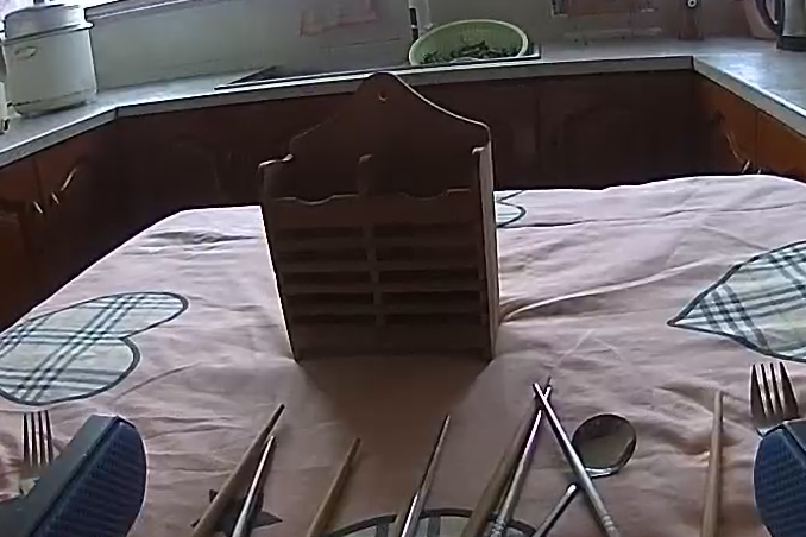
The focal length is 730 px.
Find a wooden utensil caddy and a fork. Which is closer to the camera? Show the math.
Wooden utensil caddy: pixel (381, 206), depth ≈ 46.3 cm
Fork: pixel (770, 393), depth ≈ 38.8 cm
Depths: 38.8 < 46.3
Answer: fork
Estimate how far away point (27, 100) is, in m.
1.777
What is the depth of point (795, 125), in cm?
92.0
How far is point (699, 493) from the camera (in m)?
0.319
